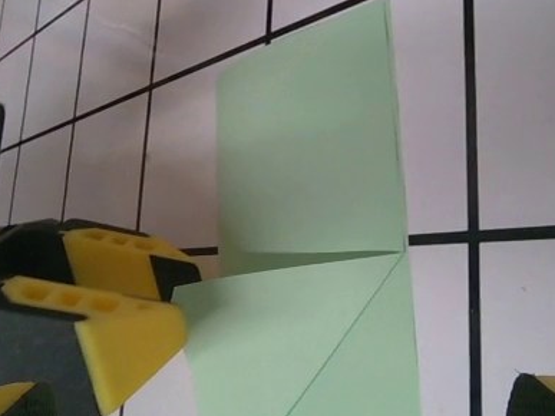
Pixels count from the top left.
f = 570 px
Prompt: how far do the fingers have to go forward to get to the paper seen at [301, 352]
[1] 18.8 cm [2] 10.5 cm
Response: 2

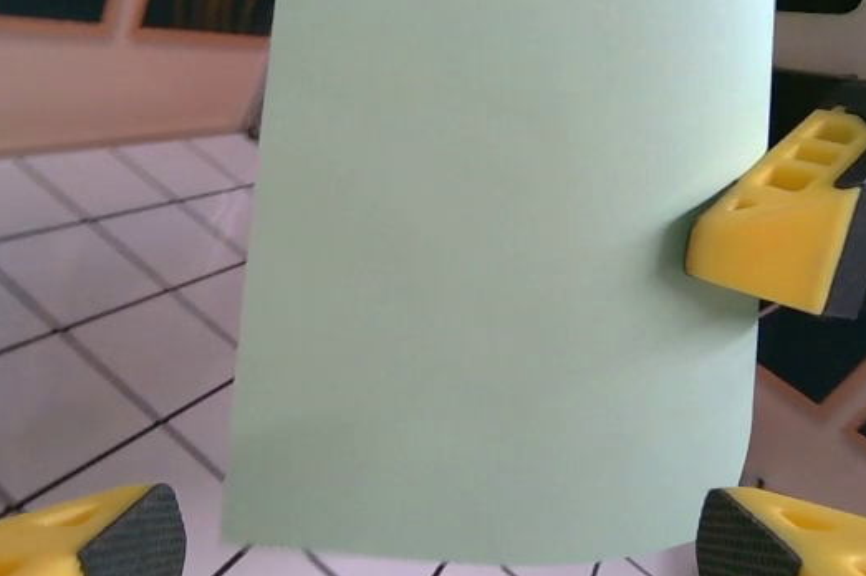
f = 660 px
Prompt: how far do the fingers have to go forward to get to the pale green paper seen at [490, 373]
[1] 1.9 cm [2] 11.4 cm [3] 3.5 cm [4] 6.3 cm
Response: 4

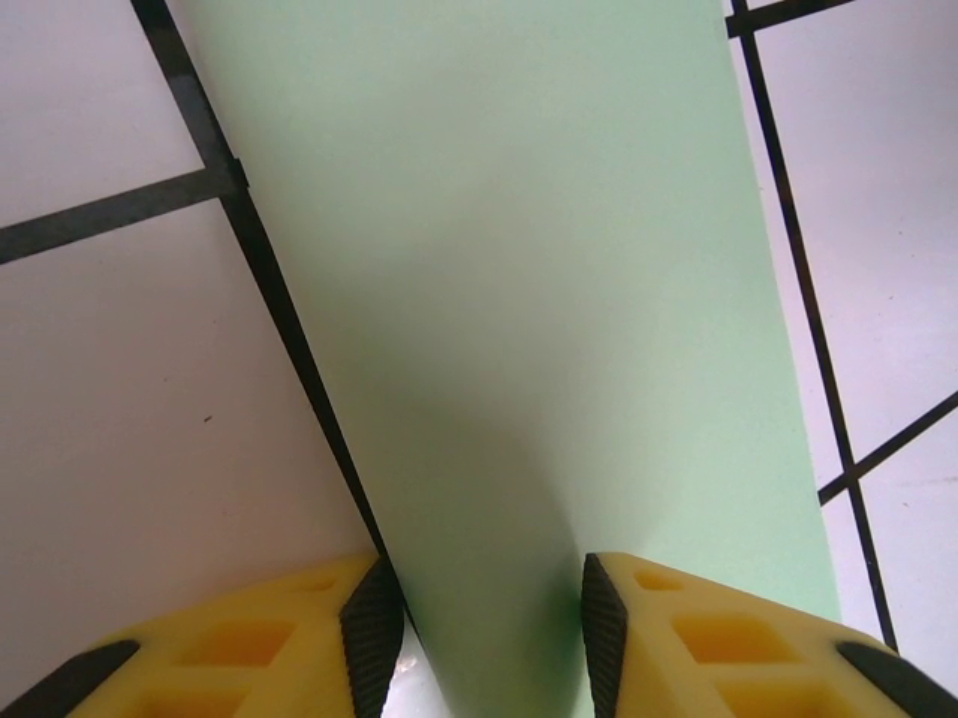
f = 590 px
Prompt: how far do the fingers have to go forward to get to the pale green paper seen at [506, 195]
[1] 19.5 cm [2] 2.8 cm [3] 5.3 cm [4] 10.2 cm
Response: 2

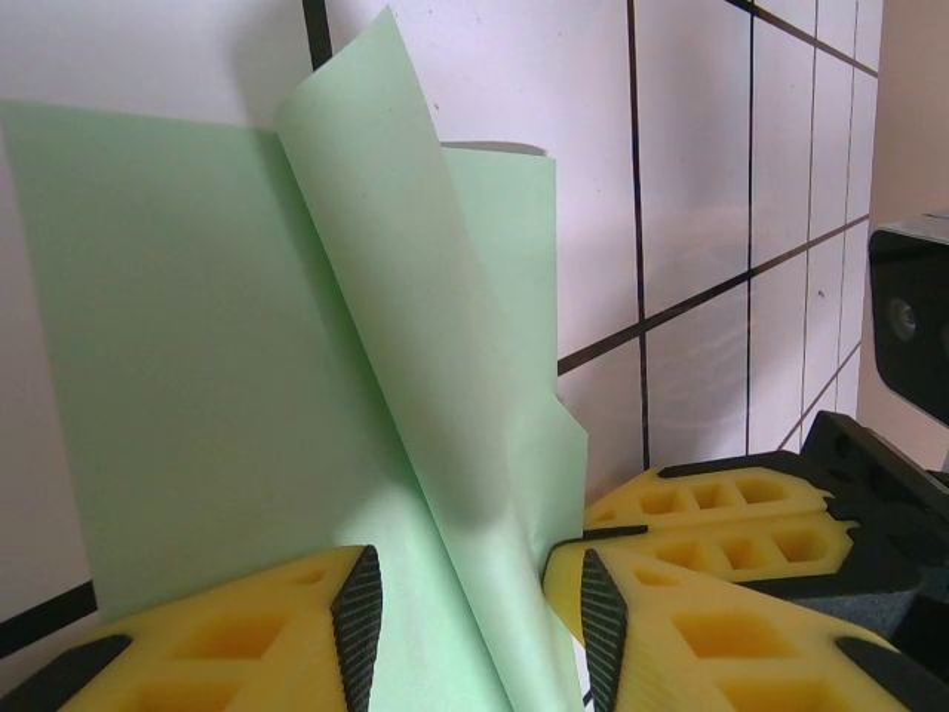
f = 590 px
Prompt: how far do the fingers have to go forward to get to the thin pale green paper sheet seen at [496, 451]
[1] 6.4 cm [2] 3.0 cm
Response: 2

